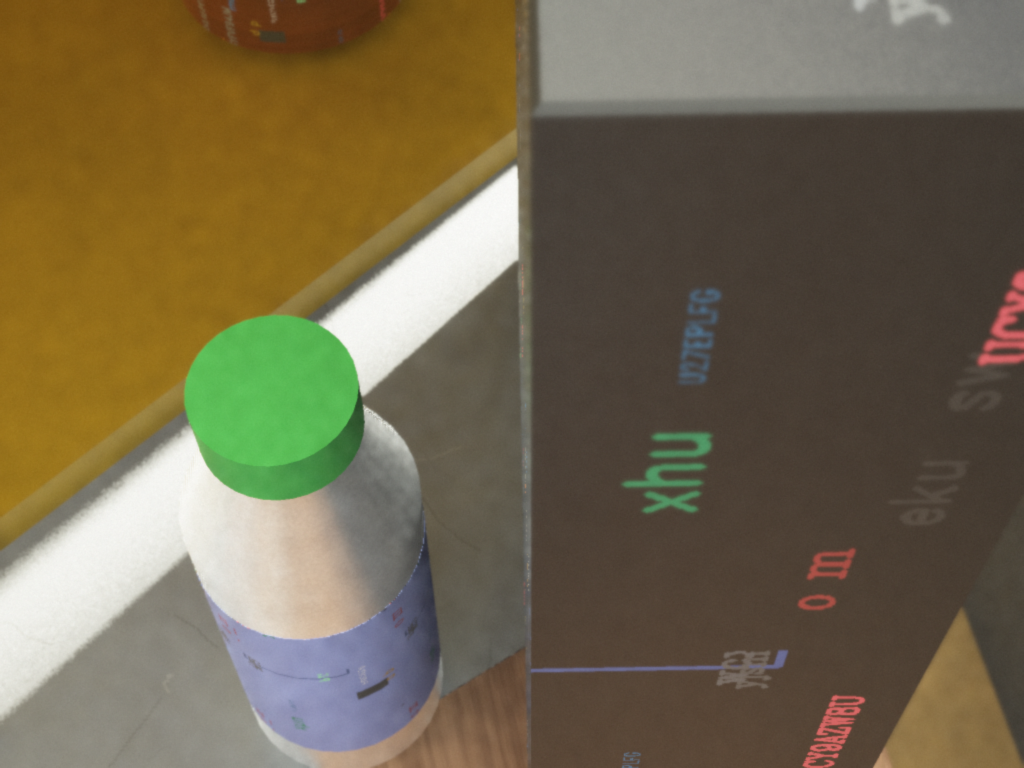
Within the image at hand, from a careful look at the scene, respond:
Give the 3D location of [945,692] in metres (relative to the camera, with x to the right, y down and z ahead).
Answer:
(0.347, 0.247, 1.398)

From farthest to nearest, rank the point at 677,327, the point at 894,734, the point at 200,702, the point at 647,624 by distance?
1. the point at 894,734
2. the point at 200,702
3. the point at 647,624
4. the point at 677,327

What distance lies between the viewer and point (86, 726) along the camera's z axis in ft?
1.366

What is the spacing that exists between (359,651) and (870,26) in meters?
0.237

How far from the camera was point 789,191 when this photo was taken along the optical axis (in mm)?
141

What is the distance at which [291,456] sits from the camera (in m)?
0.294

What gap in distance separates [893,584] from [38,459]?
28.1cm

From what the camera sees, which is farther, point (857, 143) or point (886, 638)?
point (886, 638)

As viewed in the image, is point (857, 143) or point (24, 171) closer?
point (857, 143)

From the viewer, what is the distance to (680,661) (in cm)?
23.1

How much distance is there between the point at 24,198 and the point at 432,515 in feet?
0.477

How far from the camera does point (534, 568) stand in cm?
20.5

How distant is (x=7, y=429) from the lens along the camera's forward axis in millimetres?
442

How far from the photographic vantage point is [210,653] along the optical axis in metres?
0.425

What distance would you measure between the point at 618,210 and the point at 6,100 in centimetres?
39.0

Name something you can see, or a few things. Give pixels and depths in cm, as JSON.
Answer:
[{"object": "bottle", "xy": [310, 544], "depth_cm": 31.5}]

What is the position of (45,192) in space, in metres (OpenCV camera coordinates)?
(-0.128, -0.053, 0.479)

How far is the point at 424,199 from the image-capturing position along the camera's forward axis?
0.477m
